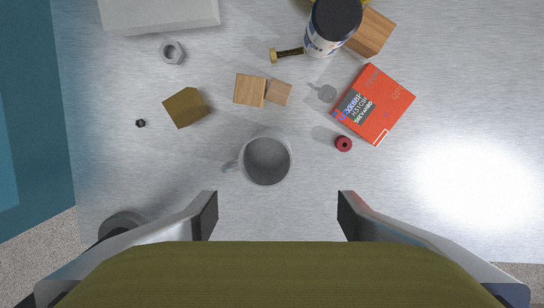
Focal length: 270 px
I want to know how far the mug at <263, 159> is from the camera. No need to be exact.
45 cm

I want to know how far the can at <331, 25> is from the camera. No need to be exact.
28 cm

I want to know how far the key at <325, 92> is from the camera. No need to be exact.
42 cm

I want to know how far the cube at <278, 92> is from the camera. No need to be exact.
40 cm

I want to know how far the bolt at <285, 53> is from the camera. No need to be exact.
40 cm

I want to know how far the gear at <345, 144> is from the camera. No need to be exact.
43 cm

